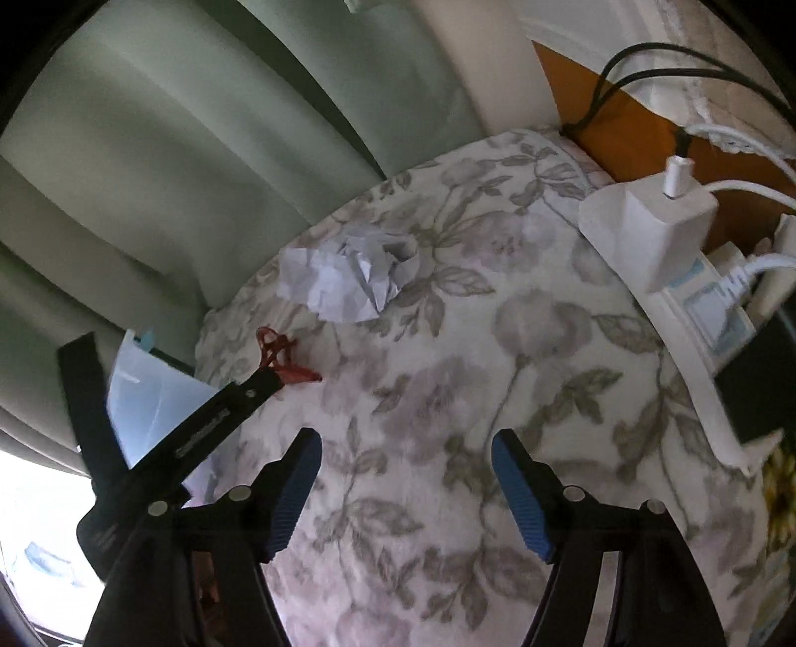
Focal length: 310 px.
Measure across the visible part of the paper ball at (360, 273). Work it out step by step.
True size ≈ 10.1 cm
Edge pixels: (279, 271), (417, 275)
Size in the image = √((417 − 279)² + (275 − 271)²) = 138 px
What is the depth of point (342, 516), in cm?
19.5
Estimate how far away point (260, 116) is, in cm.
20.7
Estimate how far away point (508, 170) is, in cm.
23.7
